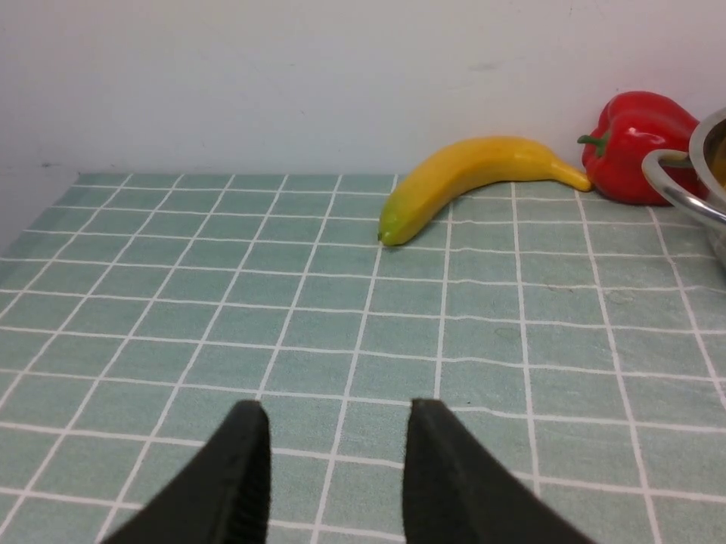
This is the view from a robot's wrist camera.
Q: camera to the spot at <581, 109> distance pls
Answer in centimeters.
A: about 53.7 centimeters
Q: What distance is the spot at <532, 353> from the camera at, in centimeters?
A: about 38.3 centimeters
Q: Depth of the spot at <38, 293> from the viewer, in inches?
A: about 17.8 inches
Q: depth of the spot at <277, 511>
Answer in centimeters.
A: about 30.0 centimeters
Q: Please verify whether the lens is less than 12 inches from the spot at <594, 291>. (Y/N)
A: N
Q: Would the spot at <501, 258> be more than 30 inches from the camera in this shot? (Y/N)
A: N
